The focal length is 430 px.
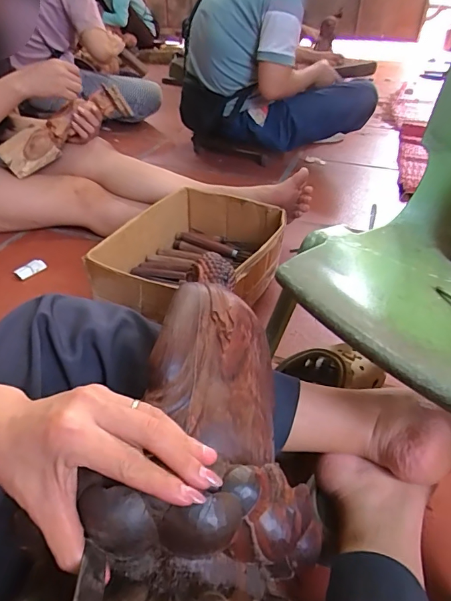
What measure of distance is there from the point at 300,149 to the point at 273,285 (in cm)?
69.6

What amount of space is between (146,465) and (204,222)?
0.694 meters

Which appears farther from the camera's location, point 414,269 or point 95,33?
point 95,33

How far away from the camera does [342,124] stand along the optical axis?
4.062ft

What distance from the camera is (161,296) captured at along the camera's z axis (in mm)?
617

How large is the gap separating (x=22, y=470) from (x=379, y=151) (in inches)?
62.56

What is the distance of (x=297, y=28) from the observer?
1017 millimetres

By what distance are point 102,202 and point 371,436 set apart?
2.544 ft

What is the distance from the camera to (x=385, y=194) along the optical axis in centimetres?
122.1

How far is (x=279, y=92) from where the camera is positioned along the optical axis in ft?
4.010

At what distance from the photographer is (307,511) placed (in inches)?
12.09

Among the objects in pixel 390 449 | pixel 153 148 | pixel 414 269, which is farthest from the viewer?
pixel 153 148

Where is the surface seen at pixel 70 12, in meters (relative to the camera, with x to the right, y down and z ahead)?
(-0.520, -0.965, 1.399)

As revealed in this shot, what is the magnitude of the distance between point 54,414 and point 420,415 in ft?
1.137

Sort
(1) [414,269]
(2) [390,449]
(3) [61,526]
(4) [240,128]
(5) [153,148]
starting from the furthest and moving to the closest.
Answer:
(5) [153,148], (4) [240,128], (1) [414,269], (2) [390,449], (3) [61,526]

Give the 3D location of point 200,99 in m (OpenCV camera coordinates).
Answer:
(-0.075, -0.615, 1.285)

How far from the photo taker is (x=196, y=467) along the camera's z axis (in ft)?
0.848

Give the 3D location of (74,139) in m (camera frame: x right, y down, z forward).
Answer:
(-0.352, -0.377, 0.982)

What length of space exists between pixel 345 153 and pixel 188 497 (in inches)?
58.39

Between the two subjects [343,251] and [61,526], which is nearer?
[61,526]

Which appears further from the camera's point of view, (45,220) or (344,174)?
(344,174)

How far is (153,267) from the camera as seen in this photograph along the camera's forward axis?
2.597ft

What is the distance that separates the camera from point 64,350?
396mm
